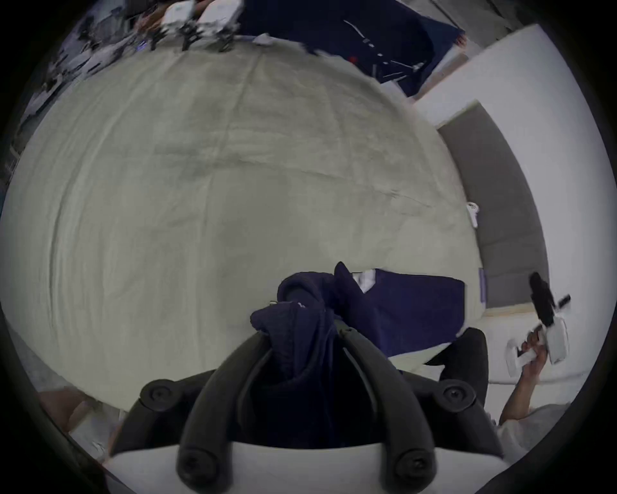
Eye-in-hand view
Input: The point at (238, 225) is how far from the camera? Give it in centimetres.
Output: 21.8 cm.
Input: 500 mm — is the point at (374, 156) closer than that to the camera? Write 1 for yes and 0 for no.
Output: 1
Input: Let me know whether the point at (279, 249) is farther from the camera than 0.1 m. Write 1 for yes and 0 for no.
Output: 1
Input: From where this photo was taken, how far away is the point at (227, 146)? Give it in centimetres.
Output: 23.0 cm.
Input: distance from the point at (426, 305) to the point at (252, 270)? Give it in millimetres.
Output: 359 mm.
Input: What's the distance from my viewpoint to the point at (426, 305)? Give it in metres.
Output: 0.333 m.
